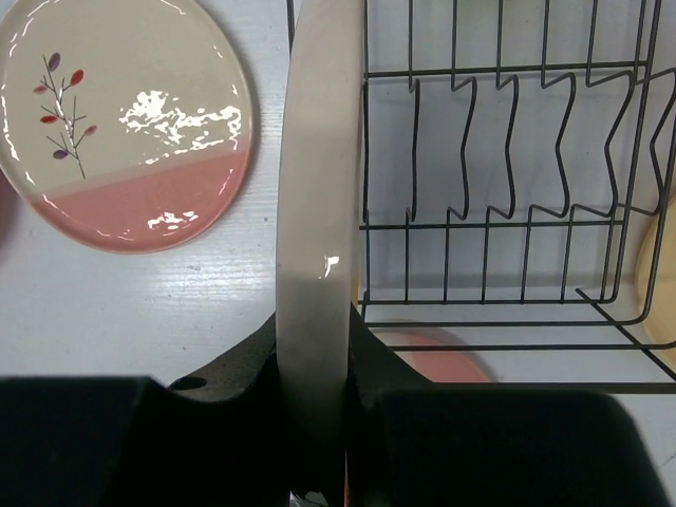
- camera-to-pixel x=125, y=210 distance (metres): 0.339
- nearer to lens (pixel x=50, y=314 / pixel x=26, y=380): pixel x=26, y=380
- distance from camera to pixel x=170, y=98 (metres): 0.315
- lens-to-pixel x=479, y=58 distance (metres): 0.298
- pixel x=212, y=250 depth (metres): 0.350
